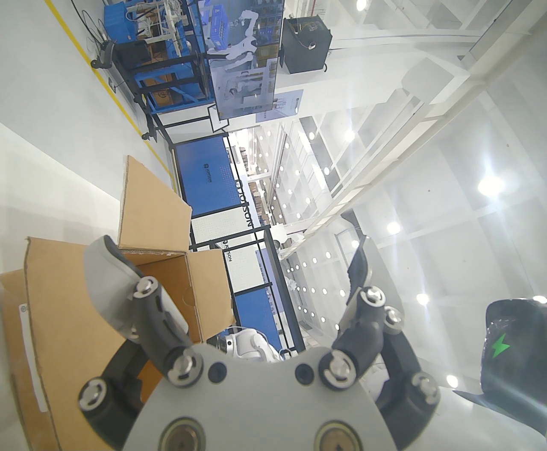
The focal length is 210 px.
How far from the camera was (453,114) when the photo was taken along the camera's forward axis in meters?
3.865

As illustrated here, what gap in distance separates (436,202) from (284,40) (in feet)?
13.823

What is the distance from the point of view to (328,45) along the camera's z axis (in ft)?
9.486

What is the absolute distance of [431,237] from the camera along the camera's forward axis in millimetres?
4250

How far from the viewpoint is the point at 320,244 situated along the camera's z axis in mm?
6838

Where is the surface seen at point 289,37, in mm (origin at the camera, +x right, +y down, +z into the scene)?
(387, -2665, 2711)

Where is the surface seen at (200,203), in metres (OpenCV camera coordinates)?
(-0.991, -0.423, 3.313)

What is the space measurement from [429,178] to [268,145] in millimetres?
3896

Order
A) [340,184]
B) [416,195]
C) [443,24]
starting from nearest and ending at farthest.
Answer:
[443,24] → [416,195] → [340,184]

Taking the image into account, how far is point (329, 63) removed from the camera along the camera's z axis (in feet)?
10.589

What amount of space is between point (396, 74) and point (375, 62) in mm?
560

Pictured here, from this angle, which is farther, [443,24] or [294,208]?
[294,208]

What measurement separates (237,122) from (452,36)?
3.891 m

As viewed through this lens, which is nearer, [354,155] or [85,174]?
[85,174]

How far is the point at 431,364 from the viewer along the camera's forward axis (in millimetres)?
4206

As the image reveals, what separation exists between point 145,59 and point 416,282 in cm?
611.9

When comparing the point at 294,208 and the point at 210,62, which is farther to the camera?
the point at 294,208

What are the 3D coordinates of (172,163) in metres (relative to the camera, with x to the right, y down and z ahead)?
(-1.504, -1.101, 3.408)

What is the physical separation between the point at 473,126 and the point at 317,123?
3.214 m

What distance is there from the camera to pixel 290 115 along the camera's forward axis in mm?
3714

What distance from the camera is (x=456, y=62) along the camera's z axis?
307.8 cm

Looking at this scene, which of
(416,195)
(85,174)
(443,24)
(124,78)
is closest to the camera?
(85,174)

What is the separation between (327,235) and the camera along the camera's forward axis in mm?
6675
